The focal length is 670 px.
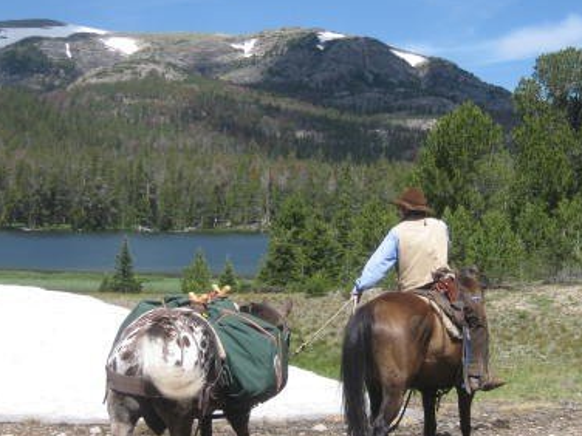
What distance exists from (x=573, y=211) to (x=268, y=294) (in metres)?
17.9

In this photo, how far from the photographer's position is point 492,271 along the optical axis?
98.4 feet

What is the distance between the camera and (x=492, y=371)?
58.0 feet

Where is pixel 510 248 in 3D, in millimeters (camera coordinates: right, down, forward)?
(9898, 1368, 29807)

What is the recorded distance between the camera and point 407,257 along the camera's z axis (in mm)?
7596

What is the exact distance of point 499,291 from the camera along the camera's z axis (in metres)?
30.3

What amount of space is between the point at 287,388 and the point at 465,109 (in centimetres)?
2765

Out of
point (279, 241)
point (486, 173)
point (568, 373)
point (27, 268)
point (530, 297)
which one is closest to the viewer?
point (568, 373)

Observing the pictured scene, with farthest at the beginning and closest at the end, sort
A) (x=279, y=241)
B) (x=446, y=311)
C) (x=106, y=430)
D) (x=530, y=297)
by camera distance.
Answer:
(x=279, y=241)
(x=530, y=297)
(x=106, y=430)
(x=446, y=311)

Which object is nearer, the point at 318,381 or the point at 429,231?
the point at 429,231

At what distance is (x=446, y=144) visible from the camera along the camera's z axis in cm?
3586

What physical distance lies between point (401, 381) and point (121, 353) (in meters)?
2.71

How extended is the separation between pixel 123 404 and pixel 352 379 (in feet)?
7.33

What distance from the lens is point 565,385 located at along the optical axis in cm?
1278

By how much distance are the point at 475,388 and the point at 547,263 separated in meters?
25.9

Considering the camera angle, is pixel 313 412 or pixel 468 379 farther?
pixel 313 412

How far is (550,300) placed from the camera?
26.4 meters

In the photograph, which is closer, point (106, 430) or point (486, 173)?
point (106, 430)

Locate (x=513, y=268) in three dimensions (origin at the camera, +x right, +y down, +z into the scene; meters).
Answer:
(10.07, 2.28, 29.91)

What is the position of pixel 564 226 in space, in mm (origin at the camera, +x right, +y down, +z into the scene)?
(13373, 424, 32098)

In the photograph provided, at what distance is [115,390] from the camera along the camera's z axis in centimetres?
558

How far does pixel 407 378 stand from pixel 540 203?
3050 centimetres

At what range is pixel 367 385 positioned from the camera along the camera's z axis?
6.90 metres
